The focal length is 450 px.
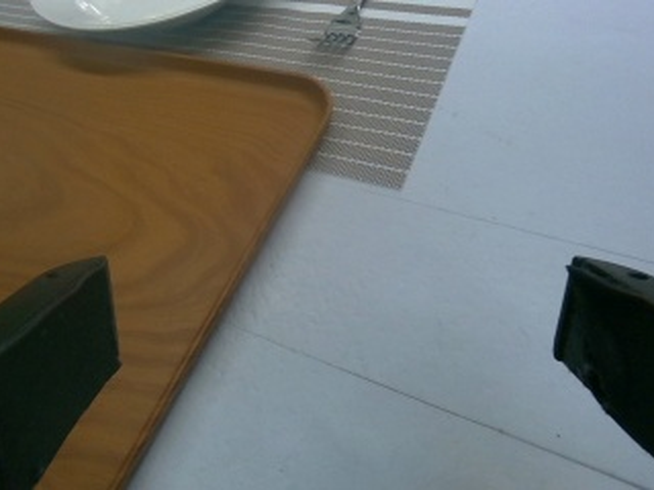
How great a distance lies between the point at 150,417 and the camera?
0.551ft

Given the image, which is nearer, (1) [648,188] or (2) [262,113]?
(1) [648,188]

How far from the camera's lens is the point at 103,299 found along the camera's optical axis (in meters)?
0.08

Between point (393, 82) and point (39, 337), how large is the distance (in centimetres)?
25.9

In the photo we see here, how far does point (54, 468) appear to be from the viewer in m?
0.16

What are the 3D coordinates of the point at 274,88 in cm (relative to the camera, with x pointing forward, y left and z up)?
(27.3, 3.3, 9.7)

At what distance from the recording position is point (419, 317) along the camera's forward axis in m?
0.19

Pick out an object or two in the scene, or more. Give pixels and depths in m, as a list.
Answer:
- tray (48, 172): 0.254 m

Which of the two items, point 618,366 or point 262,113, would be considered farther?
point 262,113

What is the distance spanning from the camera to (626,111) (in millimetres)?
252

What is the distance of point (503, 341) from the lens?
184 mm

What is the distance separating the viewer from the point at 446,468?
15.9 cm

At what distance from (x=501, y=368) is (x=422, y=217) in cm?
7.8

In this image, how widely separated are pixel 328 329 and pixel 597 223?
0.13 metres

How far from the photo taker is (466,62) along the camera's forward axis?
0.28m

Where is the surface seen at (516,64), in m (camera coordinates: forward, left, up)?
(0.280, -0.115, 0.111)

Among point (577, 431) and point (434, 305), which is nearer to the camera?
point (577, 431)

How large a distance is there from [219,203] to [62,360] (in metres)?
0.17
